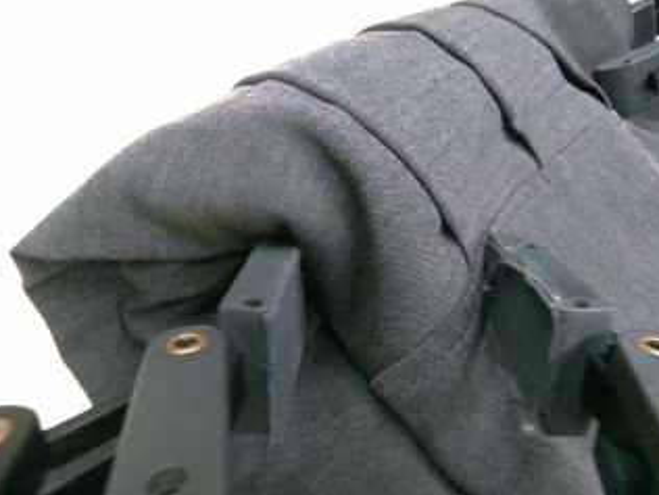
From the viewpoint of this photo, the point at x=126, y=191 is 9.4 centimetres away.
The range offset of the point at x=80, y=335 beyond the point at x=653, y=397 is 4.8 centimetres.
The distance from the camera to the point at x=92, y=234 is 9.6 centimetres.
